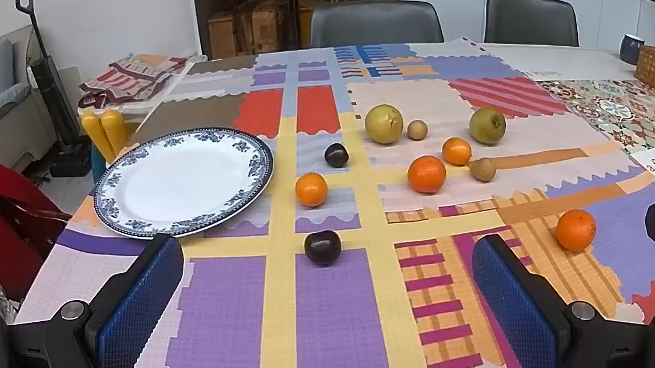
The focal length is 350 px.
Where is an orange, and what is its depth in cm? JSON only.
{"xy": [424, 173], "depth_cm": 33.7}
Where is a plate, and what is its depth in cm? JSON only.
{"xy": [180, 183], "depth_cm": 37.5}
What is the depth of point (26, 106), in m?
1.431
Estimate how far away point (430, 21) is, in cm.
90.5
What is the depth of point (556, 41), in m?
0.981
